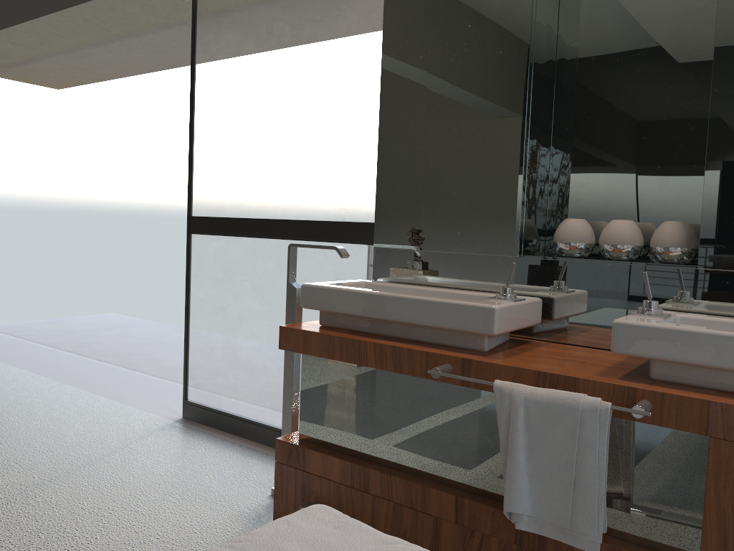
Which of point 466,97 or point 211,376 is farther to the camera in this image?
point 211,376

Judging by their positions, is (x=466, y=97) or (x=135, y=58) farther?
(x=135, y=58)

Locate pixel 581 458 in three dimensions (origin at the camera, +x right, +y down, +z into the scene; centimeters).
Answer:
(51, 45, 151)

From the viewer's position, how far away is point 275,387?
8.31 m

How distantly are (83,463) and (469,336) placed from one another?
185 centimetres

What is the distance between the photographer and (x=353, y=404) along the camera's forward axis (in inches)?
82.4

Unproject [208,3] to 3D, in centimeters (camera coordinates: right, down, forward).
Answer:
(-217, -365, 873)

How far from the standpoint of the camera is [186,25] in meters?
4.10

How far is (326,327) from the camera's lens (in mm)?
2218

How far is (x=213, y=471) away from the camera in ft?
8.86

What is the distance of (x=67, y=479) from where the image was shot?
8.39ft

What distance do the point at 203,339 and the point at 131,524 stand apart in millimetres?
7786

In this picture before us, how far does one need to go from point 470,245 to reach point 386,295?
0.43m

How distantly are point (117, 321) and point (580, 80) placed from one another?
5.54 metres

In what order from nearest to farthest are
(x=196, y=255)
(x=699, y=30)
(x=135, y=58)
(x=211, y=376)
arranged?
(x=699, y=30) < (x=135, y=58) < (x=196, y=255) < (x=211, y=376)

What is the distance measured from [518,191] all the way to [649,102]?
20.4 inches

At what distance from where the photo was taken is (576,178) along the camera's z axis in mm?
2270

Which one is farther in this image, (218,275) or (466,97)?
(218,275)

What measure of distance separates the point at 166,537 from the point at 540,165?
1805 mm

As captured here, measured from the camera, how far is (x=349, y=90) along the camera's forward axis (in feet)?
17.2

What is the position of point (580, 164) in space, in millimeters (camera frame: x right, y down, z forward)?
(760, -371, 2259)

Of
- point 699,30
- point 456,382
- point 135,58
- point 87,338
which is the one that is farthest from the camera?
point 87,338

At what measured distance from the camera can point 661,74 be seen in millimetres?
2094
